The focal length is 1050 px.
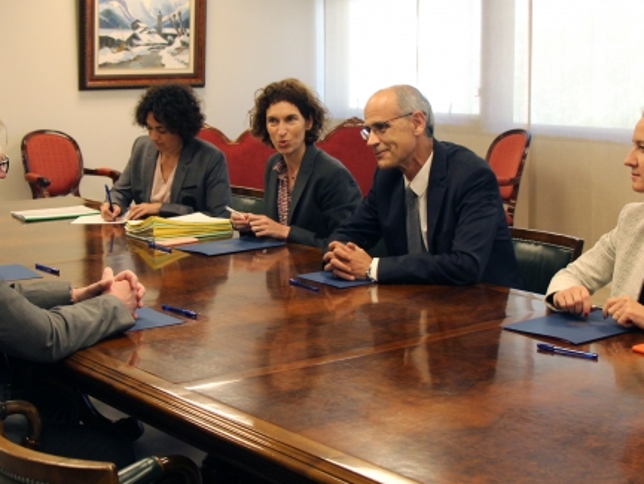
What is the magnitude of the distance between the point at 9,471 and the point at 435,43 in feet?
21.4

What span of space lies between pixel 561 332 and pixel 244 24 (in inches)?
247

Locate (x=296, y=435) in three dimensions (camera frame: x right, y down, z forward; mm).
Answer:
(-44, 333, 1793)

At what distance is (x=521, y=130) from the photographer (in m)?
6.88

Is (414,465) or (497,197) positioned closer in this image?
(414,465)

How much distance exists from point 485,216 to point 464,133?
4.34 metres

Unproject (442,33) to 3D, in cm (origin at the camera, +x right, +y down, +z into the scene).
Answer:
(85, -148, 751)

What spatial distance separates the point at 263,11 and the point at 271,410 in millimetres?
6821

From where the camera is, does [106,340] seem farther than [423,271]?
No

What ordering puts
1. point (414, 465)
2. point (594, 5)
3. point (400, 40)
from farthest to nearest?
point (400, 40), point (594, 5), point (414, 465)

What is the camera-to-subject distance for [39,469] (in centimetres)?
136

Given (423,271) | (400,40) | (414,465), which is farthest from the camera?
(400,40)

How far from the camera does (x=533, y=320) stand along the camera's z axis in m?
2.61

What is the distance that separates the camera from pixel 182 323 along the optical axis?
2607mm

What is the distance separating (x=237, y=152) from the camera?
7.11 metres

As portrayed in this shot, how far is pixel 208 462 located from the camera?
2.73m

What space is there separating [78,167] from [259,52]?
6.30ft

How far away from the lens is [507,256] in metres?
3.29

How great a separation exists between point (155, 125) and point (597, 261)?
2.39m

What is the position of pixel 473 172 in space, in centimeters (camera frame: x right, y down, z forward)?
(47, -22, 329)

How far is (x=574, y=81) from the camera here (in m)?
6.64

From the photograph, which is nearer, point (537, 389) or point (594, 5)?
point (537, 389)

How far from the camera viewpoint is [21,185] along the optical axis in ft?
24.3
